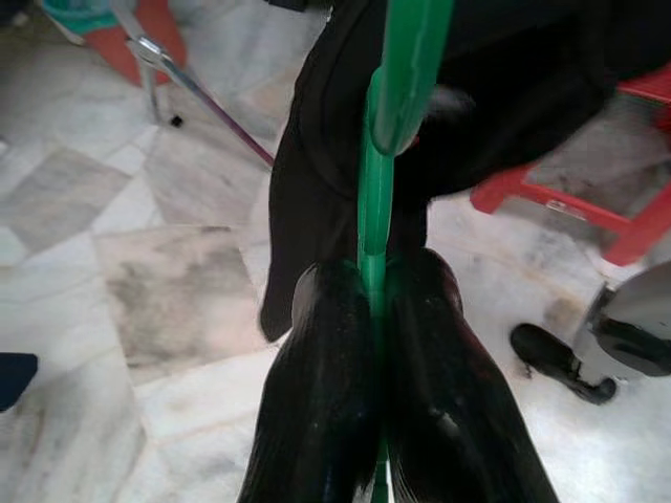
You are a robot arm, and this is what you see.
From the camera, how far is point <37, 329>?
924 mm

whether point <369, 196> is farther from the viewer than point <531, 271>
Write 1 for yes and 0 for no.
0

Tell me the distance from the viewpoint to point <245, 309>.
883 mm

